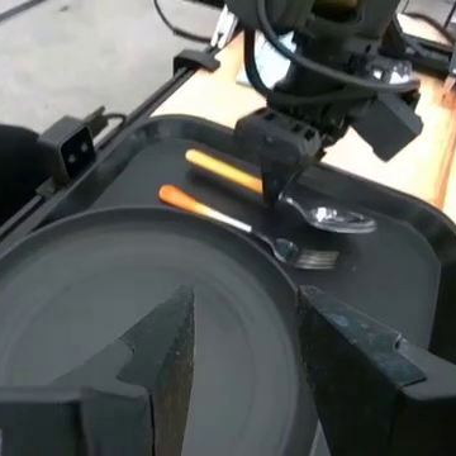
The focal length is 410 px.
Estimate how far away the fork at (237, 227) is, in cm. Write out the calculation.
Physical span ≈ 17.3 cm
Edges: (158, 196), (333, 266)
Span in pixels = sqrt((333 - 158)^2 + (266 - 196)^2) = 188 px
Distance = focal length * physical span / span in pixels = 410 * 17.3 / 188 = 37.7 cm
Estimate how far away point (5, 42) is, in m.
1.99
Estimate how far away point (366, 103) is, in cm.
29.3
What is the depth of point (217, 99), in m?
0.51
